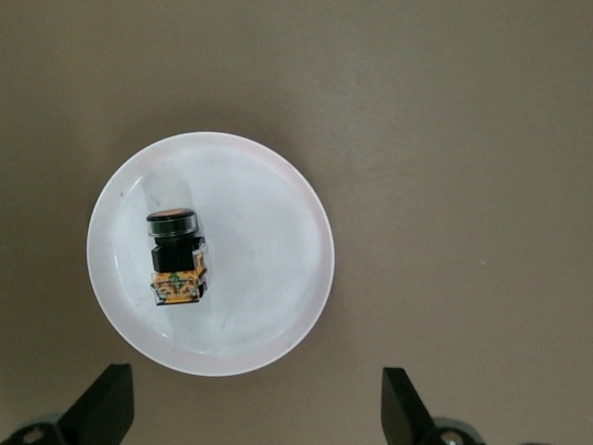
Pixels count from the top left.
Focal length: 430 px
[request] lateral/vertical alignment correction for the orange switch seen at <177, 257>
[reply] 67 millimeters left, then 19 millimeters up
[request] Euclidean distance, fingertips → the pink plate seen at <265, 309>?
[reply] 169 millimeters
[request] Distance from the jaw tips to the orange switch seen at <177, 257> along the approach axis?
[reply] 140 millimeters
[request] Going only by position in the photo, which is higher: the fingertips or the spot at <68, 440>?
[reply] the fingertips
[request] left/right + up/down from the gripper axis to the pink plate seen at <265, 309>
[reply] 6 millimeters left, then 27 millimeters down
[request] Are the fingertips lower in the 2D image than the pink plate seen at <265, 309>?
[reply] yes
